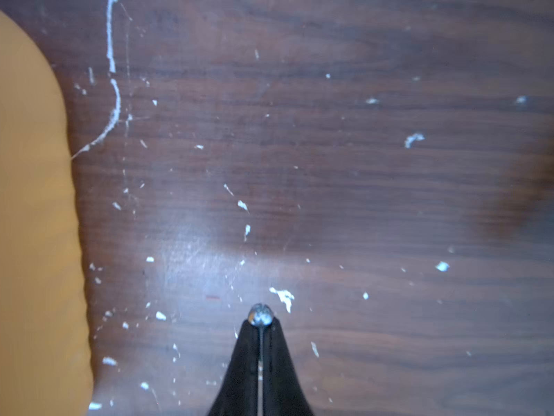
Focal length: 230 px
- distance from camera to the point at 161,121?
- 10.8 cm
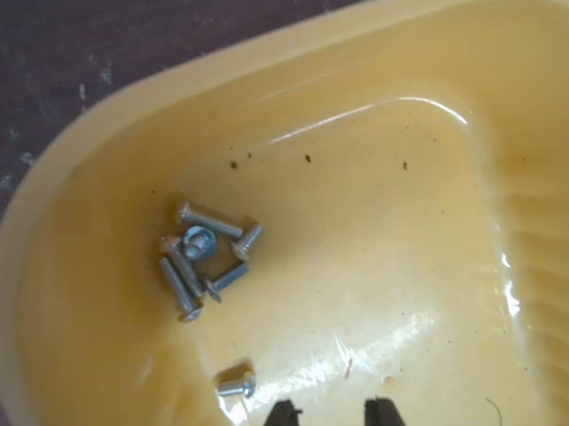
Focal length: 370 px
- distance from camera to the point at 162,223?
- 13.7 cm
